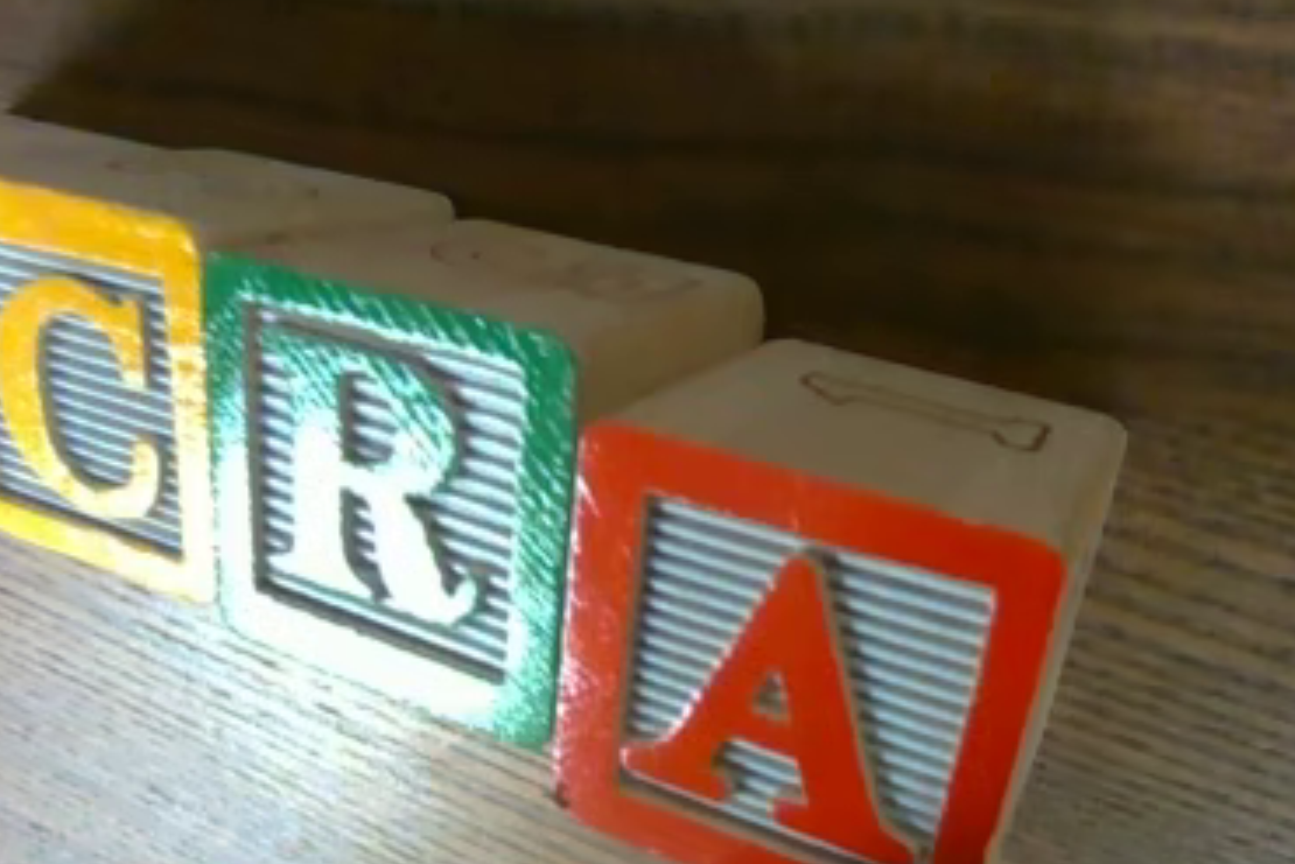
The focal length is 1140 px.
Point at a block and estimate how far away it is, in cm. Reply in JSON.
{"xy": [841, 501], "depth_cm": 6.4}
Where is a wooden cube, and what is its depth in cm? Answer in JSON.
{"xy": [71, 236], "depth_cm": 8.0}
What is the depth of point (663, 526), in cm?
6.8
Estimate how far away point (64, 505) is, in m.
0.090
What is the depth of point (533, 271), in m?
0.083
